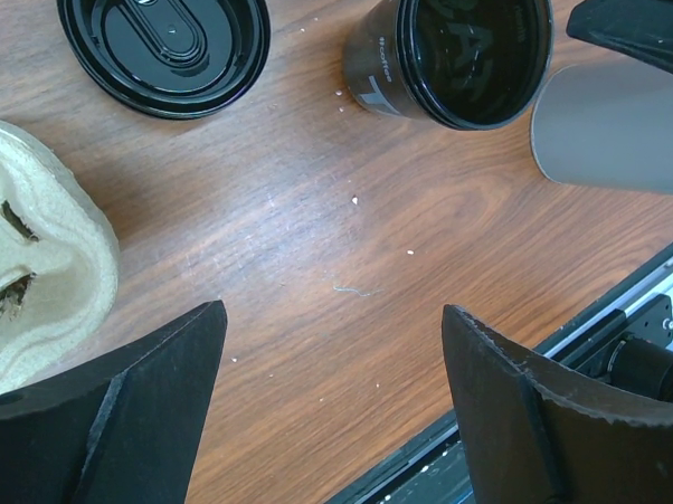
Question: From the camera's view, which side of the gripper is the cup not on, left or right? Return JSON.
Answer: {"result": "left"}

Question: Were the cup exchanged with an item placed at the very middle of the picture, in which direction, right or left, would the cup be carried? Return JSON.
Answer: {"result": "left"}

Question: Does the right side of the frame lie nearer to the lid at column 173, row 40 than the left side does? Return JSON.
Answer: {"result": "no"}

